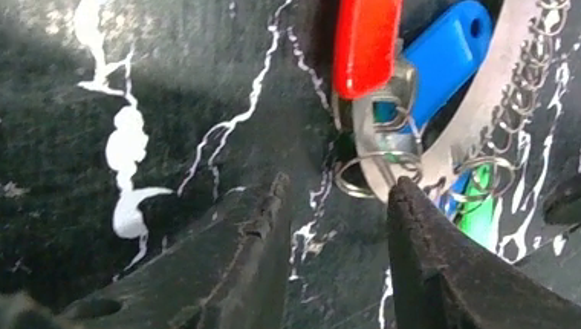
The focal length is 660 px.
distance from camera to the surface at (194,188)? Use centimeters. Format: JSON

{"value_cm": 14.9}

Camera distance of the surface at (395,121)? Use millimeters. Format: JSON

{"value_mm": 176}

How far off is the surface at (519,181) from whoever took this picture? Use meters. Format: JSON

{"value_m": 0.263}

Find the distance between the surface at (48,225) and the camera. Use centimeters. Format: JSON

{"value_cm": 12.8}

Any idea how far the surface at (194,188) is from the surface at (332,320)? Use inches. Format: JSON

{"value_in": 3.1}

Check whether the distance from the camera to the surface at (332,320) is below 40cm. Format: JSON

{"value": true}

